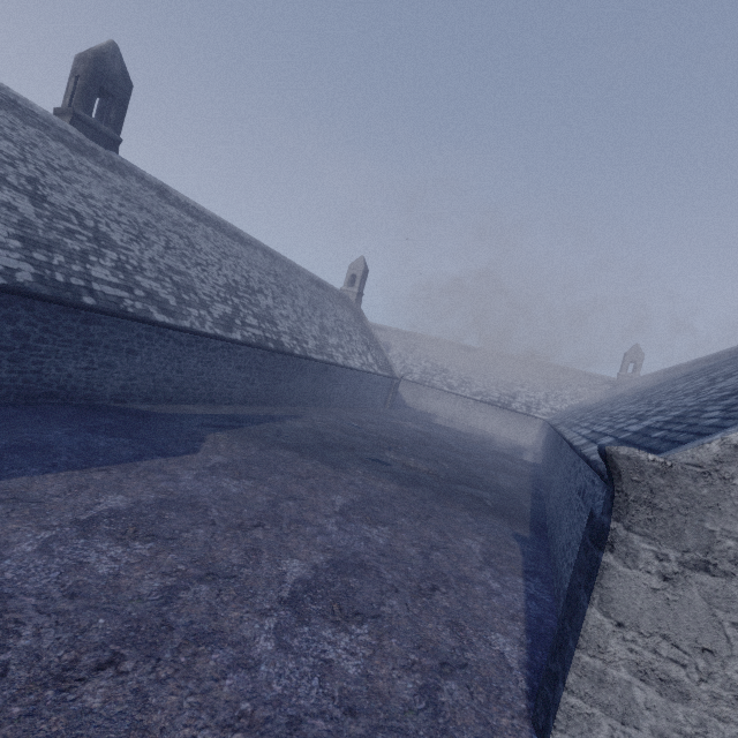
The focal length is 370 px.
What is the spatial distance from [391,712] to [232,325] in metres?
14.4

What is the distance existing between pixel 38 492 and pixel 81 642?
342 cm

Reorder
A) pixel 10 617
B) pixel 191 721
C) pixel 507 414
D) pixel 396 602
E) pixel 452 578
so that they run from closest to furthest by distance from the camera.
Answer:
1. pixel 191 721
2. pixel 10 617
3. pixel 396 602
4. pixel 452 578
5. pixel 507 414

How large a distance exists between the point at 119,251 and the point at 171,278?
1.91m

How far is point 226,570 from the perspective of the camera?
5.35 metres

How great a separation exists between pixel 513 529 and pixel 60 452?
11.2m

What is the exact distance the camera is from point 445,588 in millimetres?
6484

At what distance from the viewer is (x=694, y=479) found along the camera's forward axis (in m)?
3.26

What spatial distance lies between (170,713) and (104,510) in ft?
12.4

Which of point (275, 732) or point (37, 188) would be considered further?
point (37, 188)

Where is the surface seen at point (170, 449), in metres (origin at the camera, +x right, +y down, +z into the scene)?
(-5.02, 2.02, 9.32)

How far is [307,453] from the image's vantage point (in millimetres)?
12266

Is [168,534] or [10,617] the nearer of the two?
[10,617]

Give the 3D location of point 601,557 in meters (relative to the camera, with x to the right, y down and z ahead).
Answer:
(2.25, 1.82, 3.57)

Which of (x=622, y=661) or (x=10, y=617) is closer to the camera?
(x=622, y=661)

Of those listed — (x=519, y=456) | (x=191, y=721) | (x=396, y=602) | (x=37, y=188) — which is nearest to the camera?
(x=191, y=721)

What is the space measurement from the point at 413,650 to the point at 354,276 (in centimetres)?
3340

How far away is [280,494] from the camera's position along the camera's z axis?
8492 millimetres

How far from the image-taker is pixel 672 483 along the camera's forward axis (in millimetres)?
3346

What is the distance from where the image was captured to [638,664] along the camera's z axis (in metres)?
3.33

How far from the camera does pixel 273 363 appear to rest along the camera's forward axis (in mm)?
18156

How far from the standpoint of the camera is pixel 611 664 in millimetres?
3398

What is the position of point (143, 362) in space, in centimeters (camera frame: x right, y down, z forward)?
(-752, -21, 1230)
